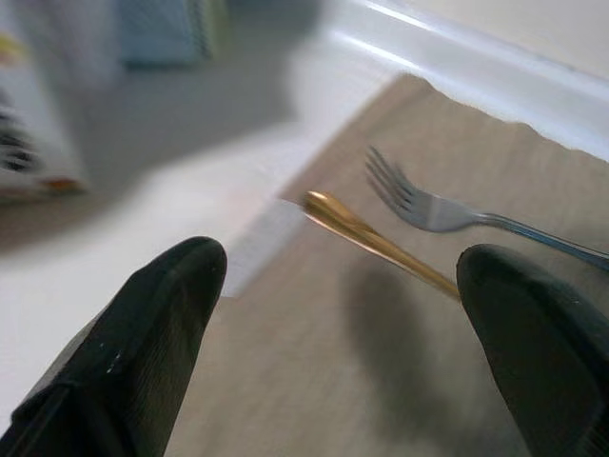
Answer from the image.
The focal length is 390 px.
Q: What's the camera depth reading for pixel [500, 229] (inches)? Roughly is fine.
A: 8 in
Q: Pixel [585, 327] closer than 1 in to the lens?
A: no
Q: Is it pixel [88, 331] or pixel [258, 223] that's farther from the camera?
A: pixel [258, 223]
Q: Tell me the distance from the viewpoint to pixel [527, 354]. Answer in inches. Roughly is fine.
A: 3 in
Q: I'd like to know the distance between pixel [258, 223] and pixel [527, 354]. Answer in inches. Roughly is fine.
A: 6 in
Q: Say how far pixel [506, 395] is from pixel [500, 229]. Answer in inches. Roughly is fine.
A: 6 in
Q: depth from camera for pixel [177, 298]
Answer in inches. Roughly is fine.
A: 3 in
